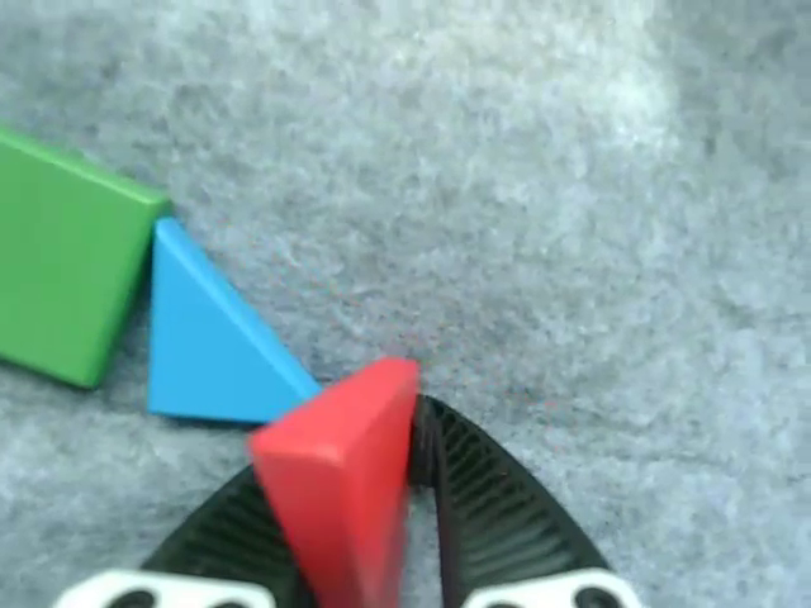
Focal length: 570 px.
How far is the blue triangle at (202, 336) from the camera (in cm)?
8.7
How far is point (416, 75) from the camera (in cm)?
9.9
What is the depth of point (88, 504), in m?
0.094
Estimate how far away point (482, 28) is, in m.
0.100
